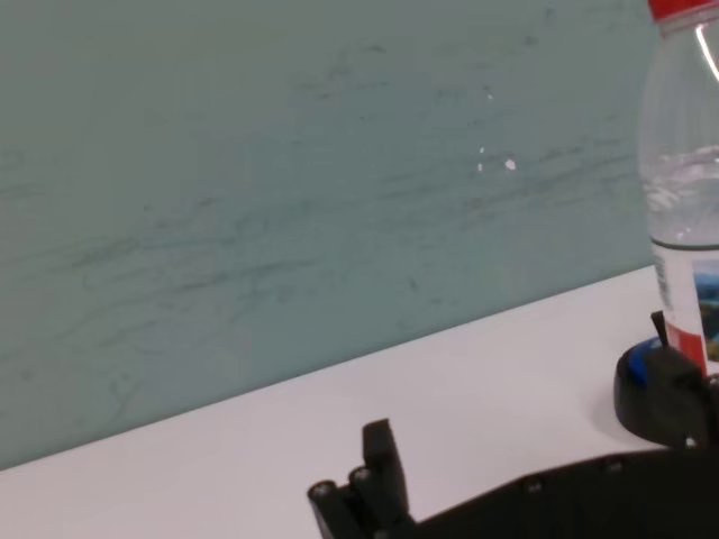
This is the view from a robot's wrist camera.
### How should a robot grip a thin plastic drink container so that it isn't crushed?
Gently, around its sides

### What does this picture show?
A black gripper reaches over a white surface in front of a scuffed grey-green wall, with a clear red-capped bottle and a round black and blue object at the right.

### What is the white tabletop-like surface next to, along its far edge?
A scuffed grey-green panel

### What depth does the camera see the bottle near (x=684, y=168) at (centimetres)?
25.1

